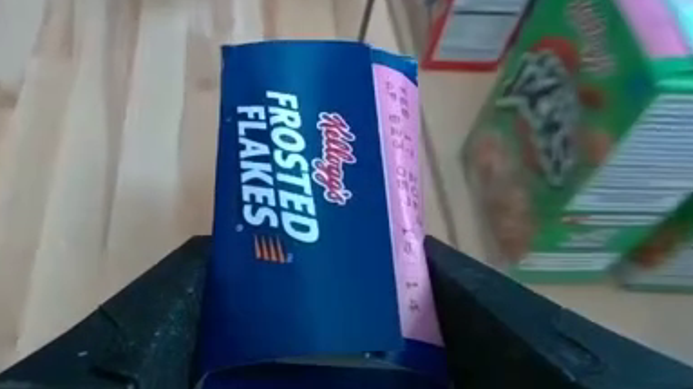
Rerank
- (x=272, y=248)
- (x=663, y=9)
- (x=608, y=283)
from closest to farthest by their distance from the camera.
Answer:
1. (x=272, y=248)
2. (x=663, y=9)
3. (x=608, y=283)

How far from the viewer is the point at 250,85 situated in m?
0.102

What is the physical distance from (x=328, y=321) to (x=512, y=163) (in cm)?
17.5

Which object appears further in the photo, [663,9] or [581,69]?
[581,69]

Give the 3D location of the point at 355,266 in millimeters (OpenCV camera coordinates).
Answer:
(1, 11, 88)

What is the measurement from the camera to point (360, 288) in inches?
3.42

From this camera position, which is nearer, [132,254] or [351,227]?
[351,227]

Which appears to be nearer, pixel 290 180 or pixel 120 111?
pixel 290 180

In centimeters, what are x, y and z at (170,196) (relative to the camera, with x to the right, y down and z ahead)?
(-12.8, 0.1, 41.8)

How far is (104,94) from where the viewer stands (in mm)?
462

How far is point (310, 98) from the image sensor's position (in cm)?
10.2

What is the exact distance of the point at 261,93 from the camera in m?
0.102

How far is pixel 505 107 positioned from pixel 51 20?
1.421 ft

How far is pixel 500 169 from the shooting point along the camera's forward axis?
25.3cm

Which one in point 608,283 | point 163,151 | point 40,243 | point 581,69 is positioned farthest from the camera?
point 163,151

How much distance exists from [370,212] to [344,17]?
49.8 centimetres

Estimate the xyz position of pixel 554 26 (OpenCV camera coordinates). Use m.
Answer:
(0.070, -0.058, 0.211)

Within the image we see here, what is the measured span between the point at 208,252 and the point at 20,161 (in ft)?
1.272

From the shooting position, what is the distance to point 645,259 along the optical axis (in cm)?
25.0

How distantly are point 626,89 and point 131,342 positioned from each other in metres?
0.155

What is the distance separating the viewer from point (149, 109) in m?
0.461

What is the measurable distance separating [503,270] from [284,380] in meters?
0.182

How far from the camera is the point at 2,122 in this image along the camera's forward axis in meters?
0.430
